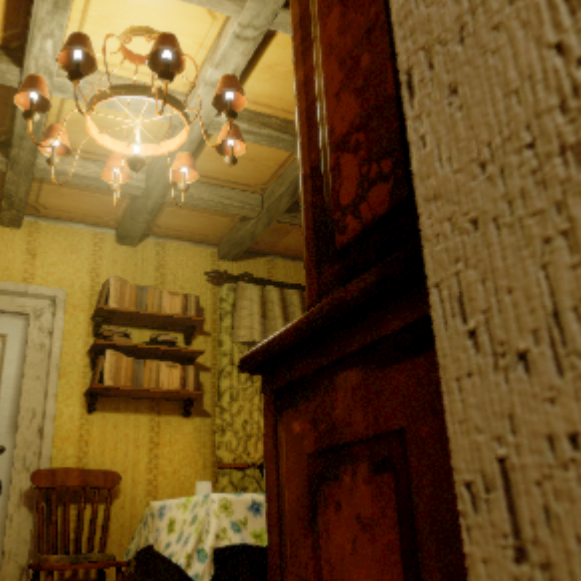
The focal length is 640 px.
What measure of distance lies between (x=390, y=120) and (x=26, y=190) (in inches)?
146

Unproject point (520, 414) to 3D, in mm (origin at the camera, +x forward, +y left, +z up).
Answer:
(491, -172, -93)

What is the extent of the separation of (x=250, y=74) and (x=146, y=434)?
2551 millimetres

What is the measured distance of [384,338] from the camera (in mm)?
803

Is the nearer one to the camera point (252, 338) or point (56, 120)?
point (56, 120)

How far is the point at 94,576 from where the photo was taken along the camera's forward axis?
4.01 m

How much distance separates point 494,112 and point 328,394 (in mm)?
478

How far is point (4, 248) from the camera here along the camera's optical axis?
446 centimetres

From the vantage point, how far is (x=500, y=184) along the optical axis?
540 millimetres

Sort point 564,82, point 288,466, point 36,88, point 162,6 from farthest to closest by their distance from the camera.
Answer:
1. point 162,6
2. point 36,88
3. point 288,466
4. point 564,82

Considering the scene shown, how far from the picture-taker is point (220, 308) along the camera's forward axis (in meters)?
4.92

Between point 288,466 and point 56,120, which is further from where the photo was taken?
point 56,120

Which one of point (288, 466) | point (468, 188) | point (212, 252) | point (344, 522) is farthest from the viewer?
point (212, 252)

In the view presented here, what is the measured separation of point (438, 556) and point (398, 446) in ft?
0.42

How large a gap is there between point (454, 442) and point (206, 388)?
435 cm

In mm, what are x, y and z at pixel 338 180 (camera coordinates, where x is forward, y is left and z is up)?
(983, -72, 169)

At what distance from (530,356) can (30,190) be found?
14.3 ft

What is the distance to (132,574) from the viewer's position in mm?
4122

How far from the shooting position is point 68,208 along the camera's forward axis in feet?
15.0

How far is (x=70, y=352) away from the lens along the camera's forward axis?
4.42m

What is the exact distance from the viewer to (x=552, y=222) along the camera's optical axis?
49 cm

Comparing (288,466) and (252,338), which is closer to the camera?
(288,466)

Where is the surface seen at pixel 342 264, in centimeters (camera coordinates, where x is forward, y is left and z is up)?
(94, -7, 4)
